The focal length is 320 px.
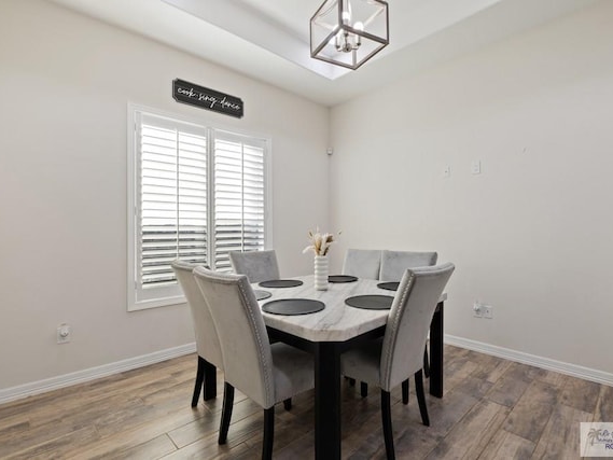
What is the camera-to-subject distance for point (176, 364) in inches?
110

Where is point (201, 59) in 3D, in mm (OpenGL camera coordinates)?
(-1025, 1676, -3159)

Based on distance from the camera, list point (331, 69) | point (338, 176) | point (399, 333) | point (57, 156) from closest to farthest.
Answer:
point (399, 333), point (57, 156), point (331, 69), point (338, 176)

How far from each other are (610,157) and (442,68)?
170 cm

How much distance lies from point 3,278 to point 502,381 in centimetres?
363

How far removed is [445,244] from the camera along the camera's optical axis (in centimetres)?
322

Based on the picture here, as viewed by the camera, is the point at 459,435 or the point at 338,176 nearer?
the point at 459,435

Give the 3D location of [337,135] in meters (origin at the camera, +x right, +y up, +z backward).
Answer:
(0.43, 1.30, -4.33)

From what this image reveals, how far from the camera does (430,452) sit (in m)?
1.61

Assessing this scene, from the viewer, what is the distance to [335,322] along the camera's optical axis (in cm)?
147

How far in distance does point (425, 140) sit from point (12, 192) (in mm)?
3569

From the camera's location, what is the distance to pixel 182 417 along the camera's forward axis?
1.97 m

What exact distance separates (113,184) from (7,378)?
1.52m

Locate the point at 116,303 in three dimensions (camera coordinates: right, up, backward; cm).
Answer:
(-157, -61, -268)

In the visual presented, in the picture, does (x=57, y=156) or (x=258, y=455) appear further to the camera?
(x=57, y=156)

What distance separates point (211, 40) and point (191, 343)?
110 inches

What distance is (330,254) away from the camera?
4.41 m

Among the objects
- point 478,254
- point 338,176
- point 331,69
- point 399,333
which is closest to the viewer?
point 399,333

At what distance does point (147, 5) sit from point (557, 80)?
3272mm

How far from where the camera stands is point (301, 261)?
4062mm

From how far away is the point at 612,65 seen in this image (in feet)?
7.49

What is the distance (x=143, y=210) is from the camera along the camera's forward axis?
2.81 m

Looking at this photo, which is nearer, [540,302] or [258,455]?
[258,455]
